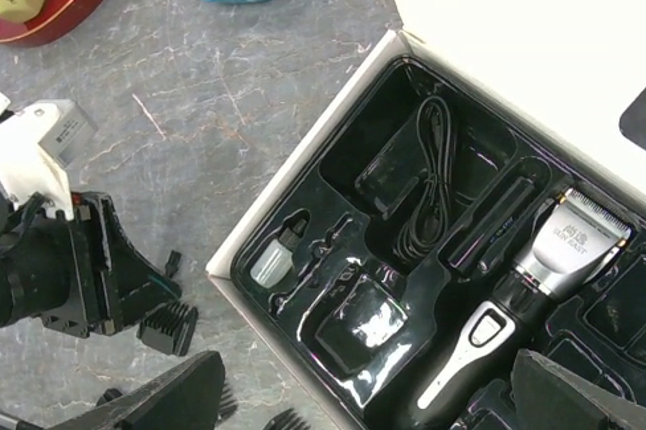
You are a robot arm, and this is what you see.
Seen from the wrist camera, the box lid at (565,45) is offset from the fingertips by 11.0 cm right.
The approach-axis offset between the TCP and the box lid at (565,45) is 20.6 cm.
